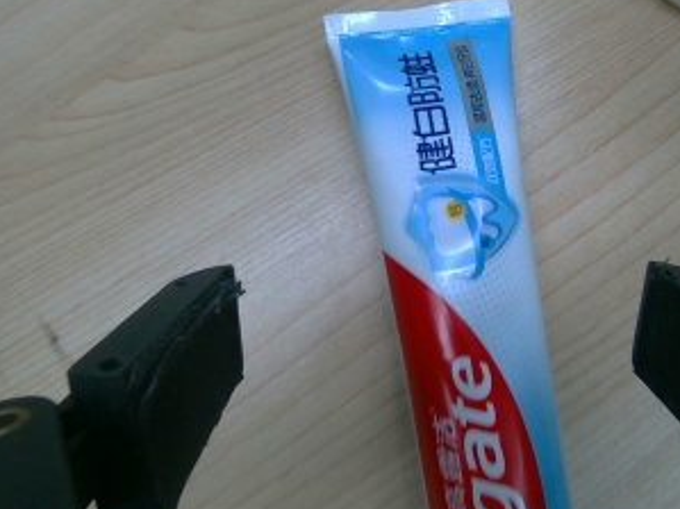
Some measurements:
<question>Does the spot at pixel 139,332 or the spot at pixel 628,271 sit farther from the camera?</question>
<answer>The spot at pixel 628,271.</answer>
<question>what depth is the spot at pixel 69,17 at</question>
<answer>About 7.0 inches.</answer>
<question>Is the camera more than 4 inches away from the spot at pixel 21,266?</question>
<answer>Yes.</answer>
